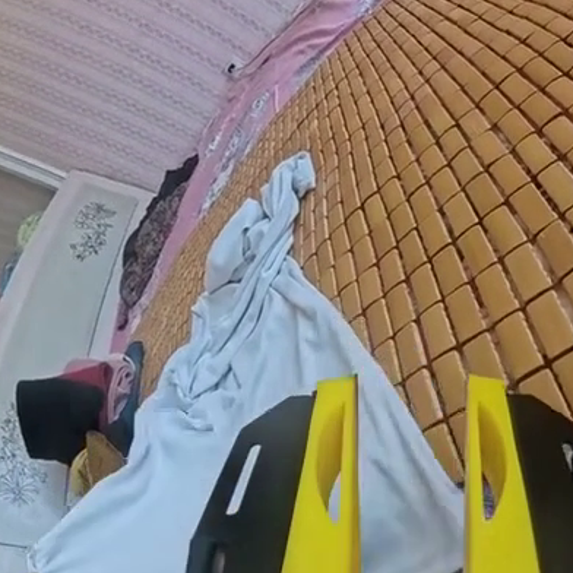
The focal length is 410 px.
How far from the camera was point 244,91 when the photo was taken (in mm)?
1393

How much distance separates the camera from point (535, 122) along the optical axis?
0.797 feet

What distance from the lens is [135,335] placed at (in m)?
1.269

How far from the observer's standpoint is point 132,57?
66.41 inches

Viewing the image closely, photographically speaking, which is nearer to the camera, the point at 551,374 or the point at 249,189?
the point at 551,374

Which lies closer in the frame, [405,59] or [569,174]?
[569,174]

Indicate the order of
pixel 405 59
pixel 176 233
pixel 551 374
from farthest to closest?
pixel 176 233
pixel 405 59
pixel 551 374

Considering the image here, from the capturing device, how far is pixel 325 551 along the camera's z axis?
6.2 centimetres

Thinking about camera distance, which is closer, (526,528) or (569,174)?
(526,528)

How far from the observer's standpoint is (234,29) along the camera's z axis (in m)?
1.617

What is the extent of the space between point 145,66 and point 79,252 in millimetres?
831

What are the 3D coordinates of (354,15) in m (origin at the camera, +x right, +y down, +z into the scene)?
(0.098, -0.561, 0.763)

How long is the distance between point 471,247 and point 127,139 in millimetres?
2065

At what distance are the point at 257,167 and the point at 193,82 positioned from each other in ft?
4.222

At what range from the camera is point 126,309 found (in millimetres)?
1534

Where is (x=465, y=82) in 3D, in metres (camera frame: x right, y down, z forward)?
(0.147, -0.193, 0.333)

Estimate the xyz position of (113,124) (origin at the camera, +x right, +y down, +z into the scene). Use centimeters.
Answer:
(-85.6, -78.2, 191.0)

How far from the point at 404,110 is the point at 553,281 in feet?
0.927

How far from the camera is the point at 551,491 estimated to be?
0.196ft

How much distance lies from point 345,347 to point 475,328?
0.114m

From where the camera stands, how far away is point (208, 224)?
0.932 meters

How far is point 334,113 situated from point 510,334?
46.0 cm

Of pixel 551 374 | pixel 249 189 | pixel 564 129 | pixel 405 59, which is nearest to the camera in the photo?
pixel 551 374
